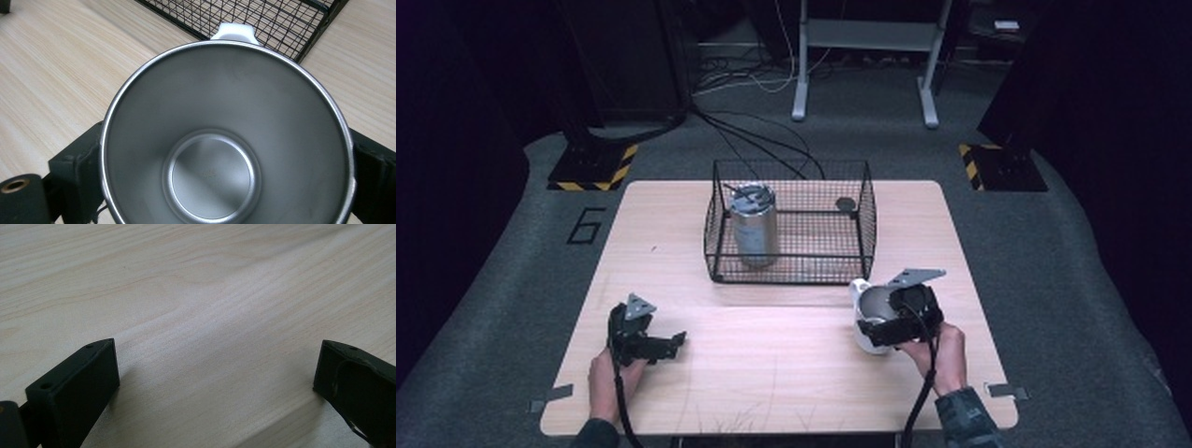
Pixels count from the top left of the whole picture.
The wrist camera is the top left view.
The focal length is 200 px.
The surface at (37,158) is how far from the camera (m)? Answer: 0.198 m
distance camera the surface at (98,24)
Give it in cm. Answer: 27.2 cm
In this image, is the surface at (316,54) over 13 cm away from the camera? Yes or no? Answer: yes
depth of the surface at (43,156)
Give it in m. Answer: 0.199 m
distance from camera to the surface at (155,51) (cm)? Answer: 24.9 cm
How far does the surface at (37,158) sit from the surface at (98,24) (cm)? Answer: 18.1 cm
